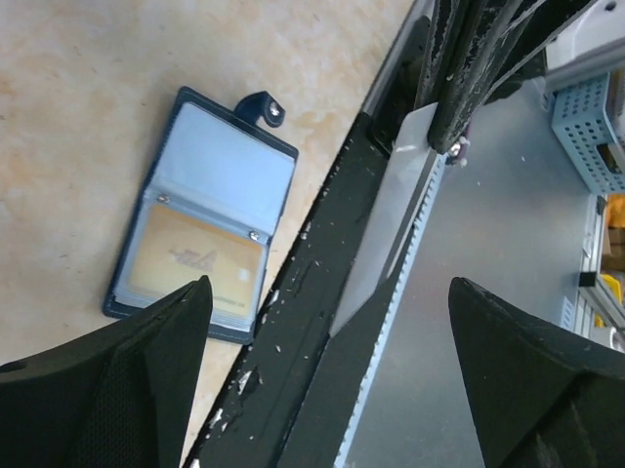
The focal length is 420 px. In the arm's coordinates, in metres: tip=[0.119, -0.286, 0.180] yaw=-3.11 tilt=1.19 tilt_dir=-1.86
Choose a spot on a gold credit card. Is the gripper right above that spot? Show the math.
Gold credit card: at (188, 249)
Spot straight below the gripper: (171, 304)
Error right in the image ≈ 0.005 m
Error up in the image ≈ 0.036 m
Image right, in the arm's axes = (cos(yaw), sin(yaw)) = (cos(-3.11), sin(-3.11)) = (-1.000, -0.032)
Image up, in the arm's axes = (-sin(yaw), cos(yaw)) = (0.032, -1.000)
Move = error right * image right + error up * image up = 0.005 * (-1.000, -0.032) + 0.036 * (0.032, -1.000) = (-0.004, -0.036) m
Goal = tip + move = (0.119, -0.286) + (-0.004, -0.036) = (0.115, -0.322) m
Distance to move = sqrt((-0.004)^2 + (-0.036)^2) = 0.036 m
Lined up (within 0.02 m)? 0.036 >= 0.02, so no
